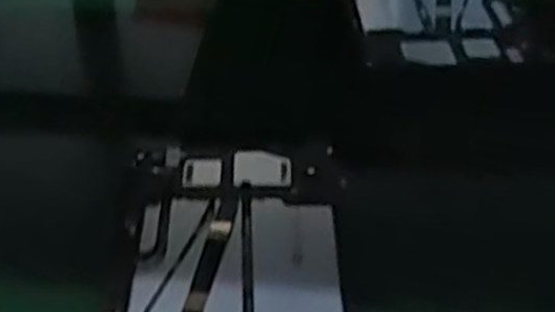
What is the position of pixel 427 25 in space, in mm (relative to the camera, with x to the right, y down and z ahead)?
(134, -118, 775)

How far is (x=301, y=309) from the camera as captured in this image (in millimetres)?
527

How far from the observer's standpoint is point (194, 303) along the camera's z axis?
531 mm

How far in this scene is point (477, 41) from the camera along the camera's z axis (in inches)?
29.65

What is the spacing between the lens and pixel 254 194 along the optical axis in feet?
2.016

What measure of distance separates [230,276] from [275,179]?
0.103 m

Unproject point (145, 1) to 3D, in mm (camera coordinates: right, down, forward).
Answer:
(-169, -198, 1064)

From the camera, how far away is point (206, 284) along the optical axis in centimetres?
54.4

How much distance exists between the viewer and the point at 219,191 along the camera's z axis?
61.7 cm

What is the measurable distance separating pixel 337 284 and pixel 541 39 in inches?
12.64

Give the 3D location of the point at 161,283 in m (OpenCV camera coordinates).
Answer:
(-0.075, 0.082, 0.545)

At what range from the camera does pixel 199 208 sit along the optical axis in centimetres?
60.2

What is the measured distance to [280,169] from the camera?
2.080 feet

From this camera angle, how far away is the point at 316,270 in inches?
21.93

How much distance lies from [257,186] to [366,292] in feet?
0.379
